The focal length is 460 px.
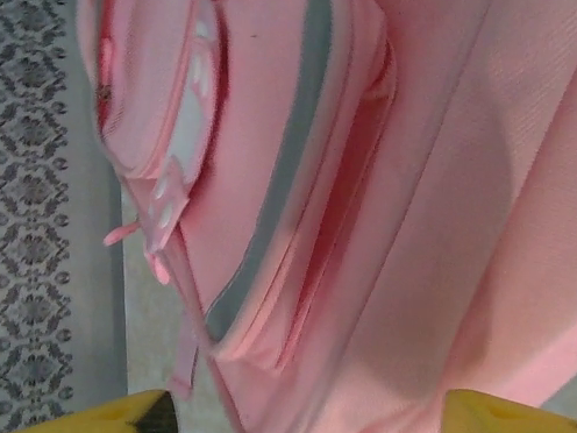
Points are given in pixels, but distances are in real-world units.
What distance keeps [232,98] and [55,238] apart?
15.02 inches

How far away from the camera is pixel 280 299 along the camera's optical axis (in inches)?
4.82

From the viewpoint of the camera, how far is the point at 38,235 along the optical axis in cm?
46.9

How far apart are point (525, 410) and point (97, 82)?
0.327m

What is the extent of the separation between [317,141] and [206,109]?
0.088 metres

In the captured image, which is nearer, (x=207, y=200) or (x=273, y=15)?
(x=273, y=15)

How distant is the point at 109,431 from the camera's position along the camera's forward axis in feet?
0.236

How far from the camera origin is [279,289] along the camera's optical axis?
121 mm

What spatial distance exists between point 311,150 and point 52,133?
18.04 inches

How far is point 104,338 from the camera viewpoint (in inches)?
19.71

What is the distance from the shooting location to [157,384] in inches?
16.55

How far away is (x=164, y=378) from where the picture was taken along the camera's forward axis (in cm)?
41.0

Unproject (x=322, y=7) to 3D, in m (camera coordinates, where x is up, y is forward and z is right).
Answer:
(0.051, 0.114, 0.008)

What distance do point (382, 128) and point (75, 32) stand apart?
50.7 cm

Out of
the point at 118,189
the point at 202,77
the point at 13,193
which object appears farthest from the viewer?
the point at 118,189

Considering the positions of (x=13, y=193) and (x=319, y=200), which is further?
(x=13, y=193)

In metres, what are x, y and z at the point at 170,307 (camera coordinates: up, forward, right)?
(-0.081, 0.406, -0.104)

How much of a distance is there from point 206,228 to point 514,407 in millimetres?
135

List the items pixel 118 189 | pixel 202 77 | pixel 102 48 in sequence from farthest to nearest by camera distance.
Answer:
1. pixel 118 189
2. pixel 102 48
3. pixel 202 77

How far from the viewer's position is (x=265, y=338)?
12.9cm

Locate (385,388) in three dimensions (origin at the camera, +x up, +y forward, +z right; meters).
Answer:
(-0.042, 0.109, 0.024)

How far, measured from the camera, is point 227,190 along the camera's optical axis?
0.575ft
